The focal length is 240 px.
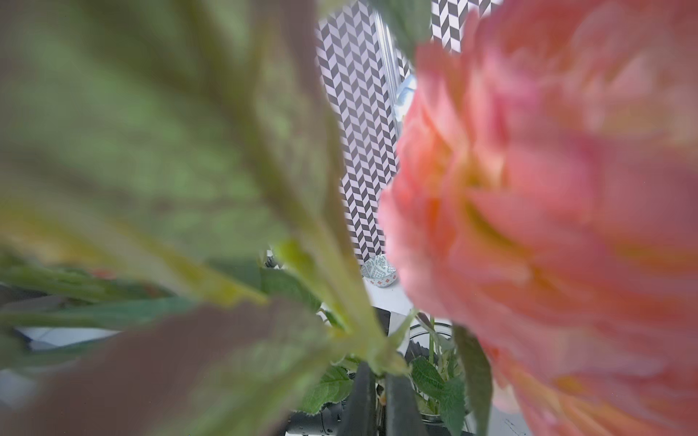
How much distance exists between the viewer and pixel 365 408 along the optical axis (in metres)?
0.074

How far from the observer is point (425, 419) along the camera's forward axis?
0.258 metres

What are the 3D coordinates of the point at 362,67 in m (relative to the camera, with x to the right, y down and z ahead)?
(0.017, -0.388, 0.652)

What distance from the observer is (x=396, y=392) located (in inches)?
2.76

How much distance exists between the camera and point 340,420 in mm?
63

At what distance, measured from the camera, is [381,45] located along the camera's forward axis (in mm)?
651

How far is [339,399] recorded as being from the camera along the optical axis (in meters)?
0.070

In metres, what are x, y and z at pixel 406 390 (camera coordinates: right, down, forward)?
(0.015, 0.045, 0.071)

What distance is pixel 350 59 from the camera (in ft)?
2.082

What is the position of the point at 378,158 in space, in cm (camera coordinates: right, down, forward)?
(7.1, -18.5, 75.0)

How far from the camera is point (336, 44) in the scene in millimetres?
612

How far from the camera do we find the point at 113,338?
0.060 m
